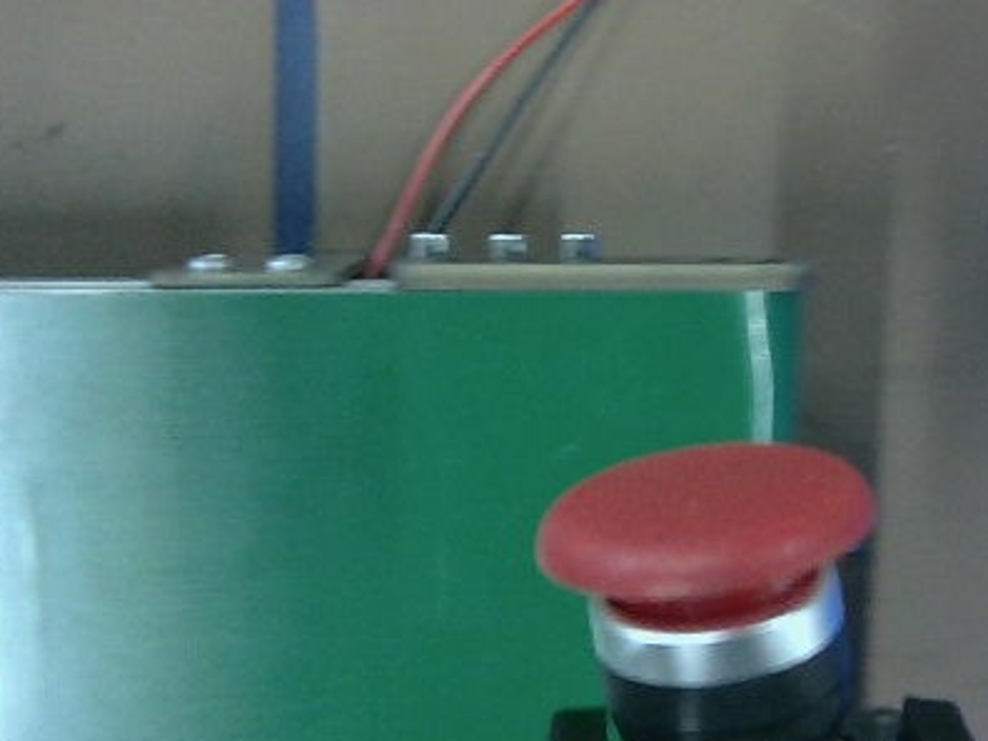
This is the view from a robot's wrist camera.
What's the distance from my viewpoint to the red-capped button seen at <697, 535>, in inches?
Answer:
Around 5.4 in
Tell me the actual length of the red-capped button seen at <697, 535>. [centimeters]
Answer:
Around 4.2 cm
